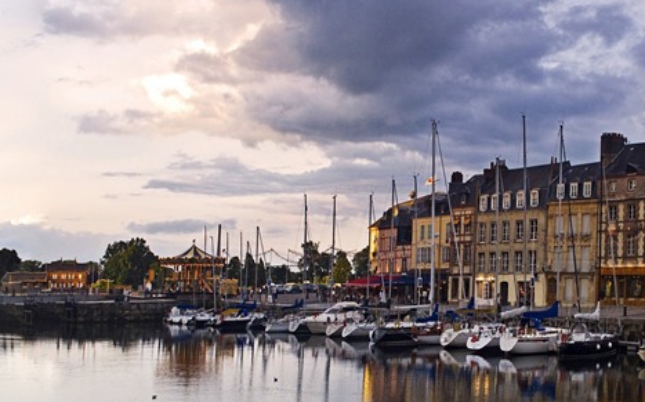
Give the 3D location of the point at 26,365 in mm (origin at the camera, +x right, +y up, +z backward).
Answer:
(-16673, -9282, -53197)

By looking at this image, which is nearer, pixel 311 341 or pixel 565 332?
pixel 565 332

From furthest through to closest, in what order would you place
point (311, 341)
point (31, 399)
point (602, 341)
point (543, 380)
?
point (311, 341), point (602, 341), point (543, 380), point (31, 399)

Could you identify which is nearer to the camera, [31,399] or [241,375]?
[31,399]

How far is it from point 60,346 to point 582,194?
43.2 m

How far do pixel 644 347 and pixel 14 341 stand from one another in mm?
44923

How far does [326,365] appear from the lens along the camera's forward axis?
54.1 meters

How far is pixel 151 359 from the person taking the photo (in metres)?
57.2

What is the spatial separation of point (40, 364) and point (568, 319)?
118 feet

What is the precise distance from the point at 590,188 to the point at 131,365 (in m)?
42.3

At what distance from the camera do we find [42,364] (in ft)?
178

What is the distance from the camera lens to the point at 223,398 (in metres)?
39.5

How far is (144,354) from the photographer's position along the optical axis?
6116 cm

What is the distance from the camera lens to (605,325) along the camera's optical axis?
66376mm

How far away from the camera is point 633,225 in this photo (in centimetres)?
7537

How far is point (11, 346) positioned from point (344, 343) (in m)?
24.2

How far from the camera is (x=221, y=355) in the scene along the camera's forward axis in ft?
197

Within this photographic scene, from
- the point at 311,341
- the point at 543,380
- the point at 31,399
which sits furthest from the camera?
the point at 311,341

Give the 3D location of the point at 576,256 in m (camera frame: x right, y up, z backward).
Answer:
(20.80, -4.51, -79.57)

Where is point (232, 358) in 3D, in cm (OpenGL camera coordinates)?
(-550, -963, -5832)

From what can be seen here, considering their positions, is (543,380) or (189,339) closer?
(543,380)

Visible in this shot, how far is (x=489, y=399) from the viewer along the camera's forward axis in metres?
39.2

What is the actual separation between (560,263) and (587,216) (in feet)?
14.8
